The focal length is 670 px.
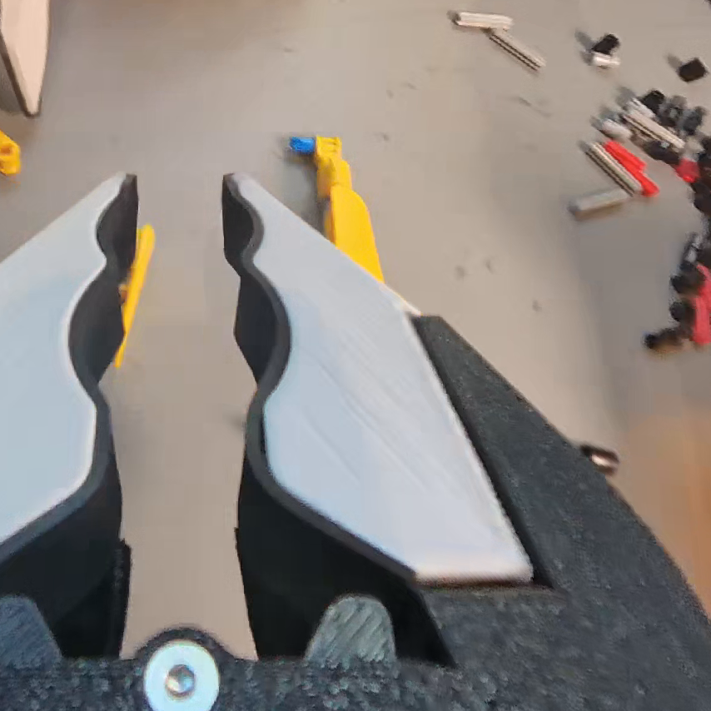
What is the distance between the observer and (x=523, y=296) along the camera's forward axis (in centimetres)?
24.1

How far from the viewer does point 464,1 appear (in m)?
0.274

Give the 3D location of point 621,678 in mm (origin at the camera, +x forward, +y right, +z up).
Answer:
(68, 20, -25)

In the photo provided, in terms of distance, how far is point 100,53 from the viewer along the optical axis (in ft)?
0.649

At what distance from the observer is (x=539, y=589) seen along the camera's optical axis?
0.072 m

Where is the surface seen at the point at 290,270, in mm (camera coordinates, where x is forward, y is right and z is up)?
(104, -11, 14)

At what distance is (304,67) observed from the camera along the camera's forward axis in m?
0.231

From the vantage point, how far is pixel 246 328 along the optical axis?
0.110 metres

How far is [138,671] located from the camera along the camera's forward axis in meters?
0.056

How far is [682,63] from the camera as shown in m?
0.313

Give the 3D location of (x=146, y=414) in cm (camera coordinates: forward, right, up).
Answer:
(17.7, -5.7, -1.5)

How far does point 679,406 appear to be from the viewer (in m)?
0.254
